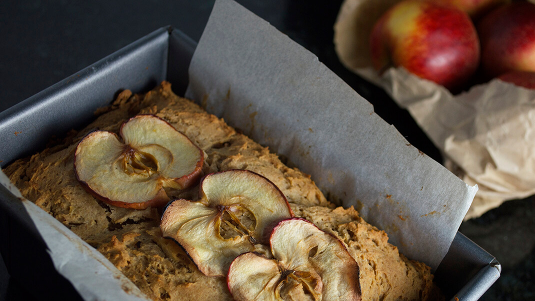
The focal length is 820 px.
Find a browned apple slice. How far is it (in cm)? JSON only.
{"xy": [226, 219], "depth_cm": 41.0}
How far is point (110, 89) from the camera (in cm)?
47.2
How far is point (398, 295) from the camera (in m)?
0.42
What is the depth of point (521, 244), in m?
0.53
